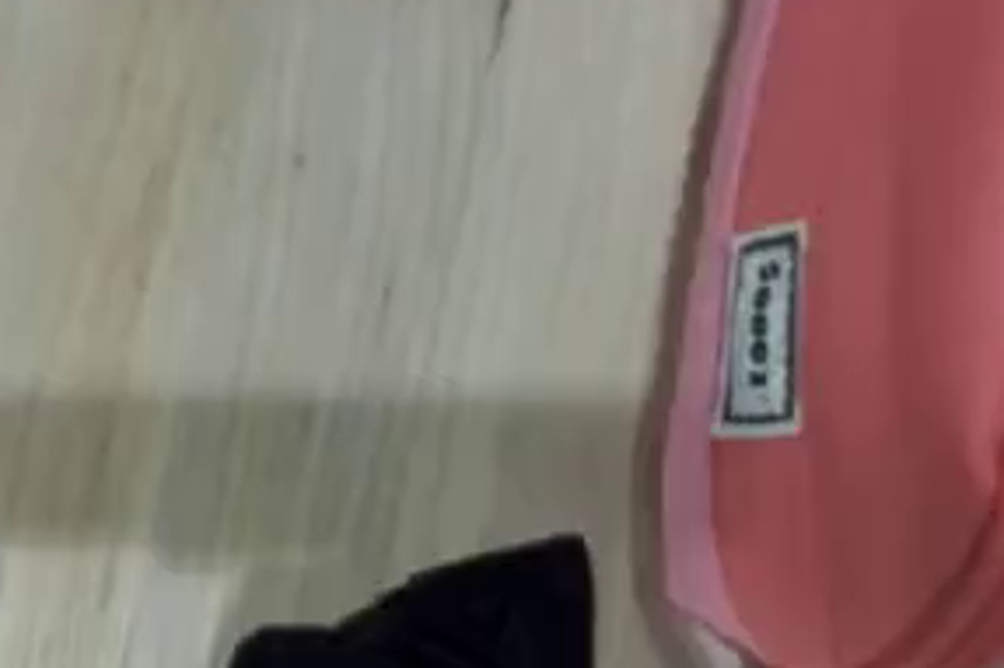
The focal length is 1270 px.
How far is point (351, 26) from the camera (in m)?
0.26
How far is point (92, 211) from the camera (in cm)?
24.8
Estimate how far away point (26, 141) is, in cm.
24.7
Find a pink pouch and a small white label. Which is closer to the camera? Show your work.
Pink pouch: pixel (953, 169), depth ≈ 19.5 cm
Small white label: pixel (757, 414), depth ≈ 22.5 cm
Comparison: 19.5 < 22.5
Answer: pink pouch
